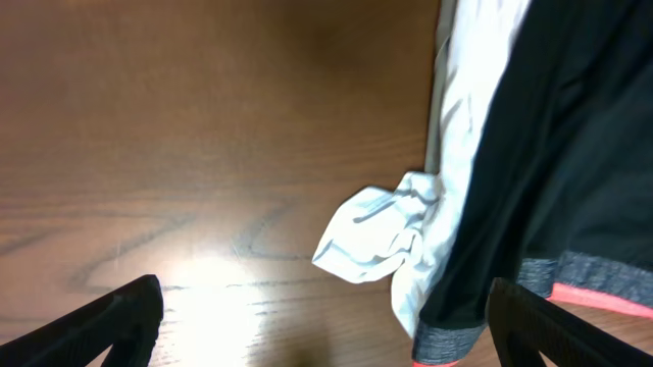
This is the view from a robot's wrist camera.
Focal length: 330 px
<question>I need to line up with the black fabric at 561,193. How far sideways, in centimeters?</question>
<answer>right by 20.9</answer>
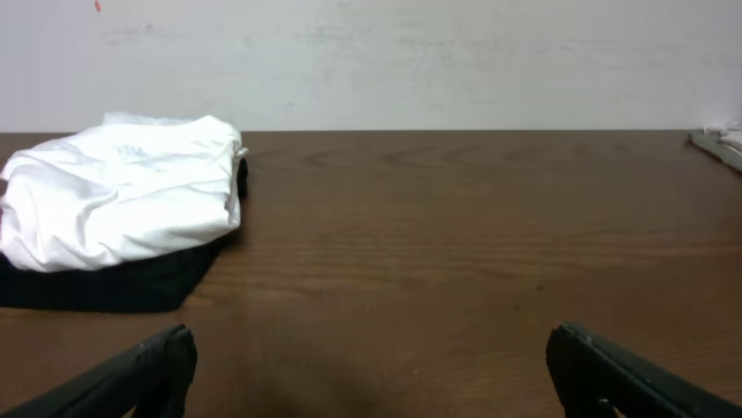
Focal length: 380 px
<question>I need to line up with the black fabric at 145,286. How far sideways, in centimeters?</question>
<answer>left by 18.0</answer>
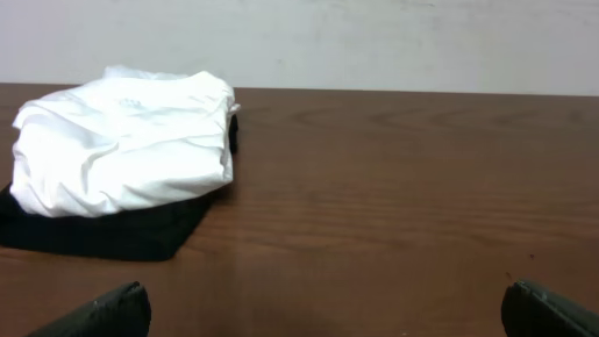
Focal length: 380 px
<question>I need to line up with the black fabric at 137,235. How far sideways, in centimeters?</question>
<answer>left by 15.5</answer>
